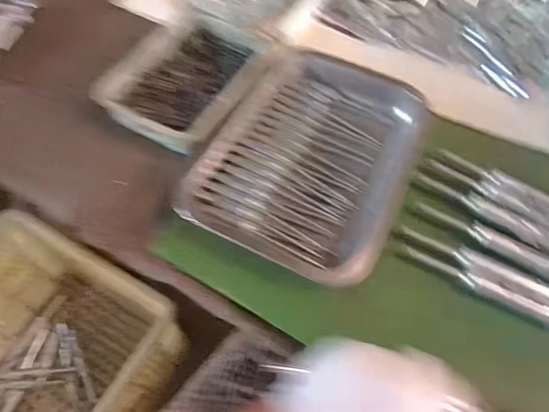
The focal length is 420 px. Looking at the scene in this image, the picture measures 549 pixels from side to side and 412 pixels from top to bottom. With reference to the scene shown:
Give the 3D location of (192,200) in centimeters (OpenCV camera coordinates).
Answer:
(-7.6, -0.5, 39.3)

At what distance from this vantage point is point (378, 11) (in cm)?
56.4

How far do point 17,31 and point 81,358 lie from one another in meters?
0.636

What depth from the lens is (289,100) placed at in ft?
1.574

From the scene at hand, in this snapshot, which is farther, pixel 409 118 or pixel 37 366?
pixel 37 366

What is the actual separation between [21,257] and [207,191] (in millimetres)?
573

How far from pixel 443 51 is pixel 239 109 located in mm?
293

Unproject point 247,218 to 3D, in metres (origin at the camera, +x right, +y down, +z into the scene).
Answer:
(-0.026, 0.012, 0.404)

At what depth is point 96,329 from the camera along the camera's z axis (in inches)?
35.40

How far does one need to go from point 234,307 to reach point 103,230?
15.0 centimetres

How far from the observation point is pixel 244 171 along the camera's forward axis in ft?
1.391

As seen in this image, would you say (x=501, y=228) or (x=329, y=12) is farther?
(x=329, y=12)

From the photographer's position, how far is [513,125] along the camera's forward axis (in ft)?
1.650

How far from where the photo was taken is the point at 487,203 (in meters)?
0.423

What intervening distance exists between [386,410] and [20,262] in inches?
29.79

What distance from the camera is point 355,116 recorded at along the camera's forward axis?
1.642 feet

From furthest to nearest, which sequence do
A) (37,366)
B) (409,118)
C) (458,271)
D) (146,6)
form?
(37,366)
(146,6)
(409,118)
(458,271)

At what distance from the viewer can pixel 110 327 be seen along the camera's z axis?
2.974 feet

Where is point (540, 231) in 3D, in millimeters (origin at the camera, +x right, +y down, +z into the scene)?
(262, 25, 412)

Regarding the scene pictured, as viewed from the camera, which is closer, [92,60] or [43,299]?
[92,60]

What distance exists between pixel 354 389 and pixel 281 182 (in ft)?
0.714

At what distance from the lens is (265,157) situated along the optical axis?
43.8 centimetres

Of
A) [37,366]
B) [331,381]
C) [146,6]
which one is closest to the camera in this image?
[331,381]
